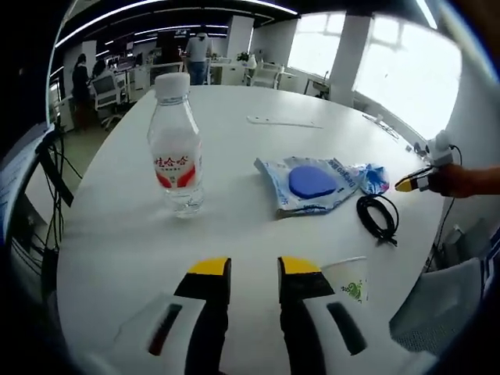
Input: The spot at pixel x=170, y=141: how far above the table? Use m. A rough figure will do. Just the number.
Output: 0.12
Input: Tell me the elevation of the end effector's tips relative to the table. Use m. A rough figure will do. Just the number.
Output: 0.07
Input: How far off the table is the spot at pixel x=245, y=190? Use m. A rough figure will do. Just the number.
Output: 0.00
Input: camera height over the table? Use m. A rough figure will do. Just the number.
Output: 0.19
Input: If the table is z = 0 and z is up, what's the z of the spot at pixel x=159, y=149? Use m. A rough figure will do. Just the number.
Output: 0.11
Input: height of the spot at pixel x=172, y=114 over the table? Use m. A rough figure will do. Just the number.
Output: 0.14
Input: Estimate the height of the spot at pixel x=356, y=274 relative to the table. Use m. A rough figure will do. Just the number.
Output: 0.06
